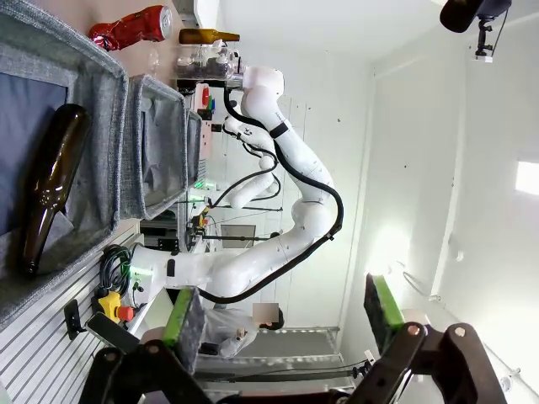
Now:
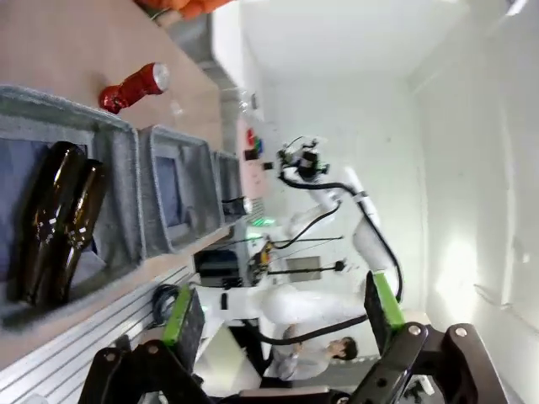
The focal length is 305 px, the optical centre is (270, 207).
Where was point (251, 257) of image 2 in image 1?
[189, 220]
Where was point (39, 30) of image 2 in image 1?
out of view
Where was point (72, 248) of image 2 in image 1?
[46, 210]
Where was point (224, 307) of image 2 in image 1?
[170, 273]
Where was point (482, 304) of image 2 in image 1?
[411, 292]
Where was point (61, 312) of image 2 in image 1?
[40, 294]
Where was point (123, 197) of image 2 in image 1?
[101, 152]
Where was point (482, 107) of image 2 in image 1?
[440, 108]
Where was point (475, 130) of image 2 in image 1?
[429, 127]
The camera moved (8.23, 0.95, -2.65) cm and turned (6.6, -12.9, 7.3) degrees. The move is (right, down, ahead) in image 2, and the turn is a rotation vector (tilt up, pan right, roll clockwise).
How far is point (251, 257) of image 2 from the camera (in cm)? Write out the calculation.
Same point in image 1: (189, 220)
Lens distortion: small
With the camera's turn undone = (189, 220) rotated by (-6.6, 12.9, -7.3) degrees = (263, 260)
Parallax in x = 263 - 251 = 12 px
Pixels from centre = 263 - 270 = -7 px
Depth = (focal length × move right - pixels from centre × move ahead) / parallax = (305 × 8.23 - (-7) × (-2.65)) / 12 = (2510.15 - 18.55) / 12 = 2491.6 / 12 = 207.6 cm
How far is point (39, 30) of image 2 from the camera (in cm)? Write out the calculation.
Same point in image 1: out of view, so can't triangulate
Depth by eye ≈ 27.3 cm
